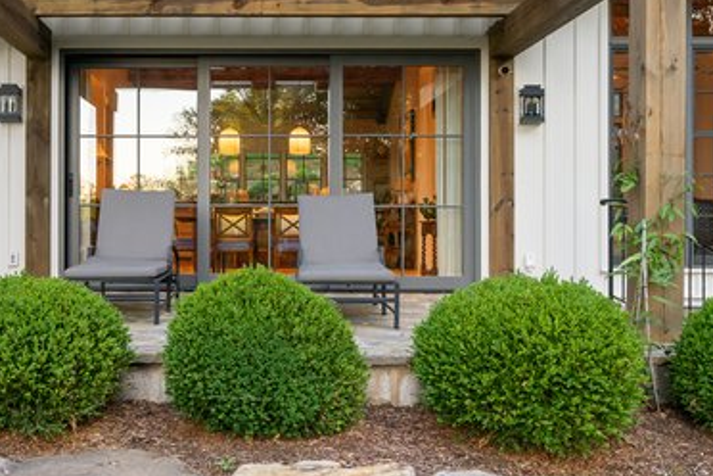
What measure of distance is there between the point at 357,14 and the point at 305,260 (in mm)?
1693

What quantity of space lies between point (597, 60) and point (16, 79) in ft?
14.3

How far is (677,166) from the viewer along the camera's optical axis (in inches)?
132

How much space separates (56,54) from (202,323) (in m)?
3.54

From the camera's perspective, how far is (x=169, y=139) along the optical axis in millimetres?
5991

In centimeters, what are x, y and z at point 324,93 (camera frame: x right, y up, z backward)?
(-25, 114, -598)

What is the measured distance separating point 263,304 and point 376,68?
10.7 ft

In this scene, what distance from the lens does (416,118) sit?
19.7ft

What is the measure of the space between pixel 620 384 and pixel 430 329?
75cm

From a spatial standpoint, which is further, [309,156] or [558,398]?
[309,156]

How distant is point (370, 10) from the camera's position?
515cm

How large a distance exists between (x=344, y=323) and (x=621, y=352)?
1.08 metres

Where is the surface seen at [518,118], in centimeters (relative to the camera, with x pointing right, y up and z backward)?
(121, 90, -572)

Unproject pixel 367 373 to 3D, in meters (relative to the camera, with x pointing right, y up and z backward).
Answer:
(0.04, -0.55, -3.26)

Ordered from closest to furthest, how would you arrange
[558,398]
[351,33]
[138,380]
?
[558,398]
[138,380]
[351,33]

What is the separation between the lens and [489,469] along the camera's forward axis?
2948 millimetres

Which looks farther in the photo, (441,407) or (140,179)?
(140,179)

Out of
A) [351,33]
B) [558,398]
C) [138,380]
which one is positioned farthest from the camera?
[351,33]

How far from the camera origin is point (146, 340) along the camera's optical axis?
12.5 feet

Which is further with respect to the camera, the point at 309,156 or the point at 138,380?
the point at 309,156

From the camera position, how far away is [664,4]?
336cm

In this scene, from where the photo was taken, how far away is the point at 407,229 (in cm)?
608

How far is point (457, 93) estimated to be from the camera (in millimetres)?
5960
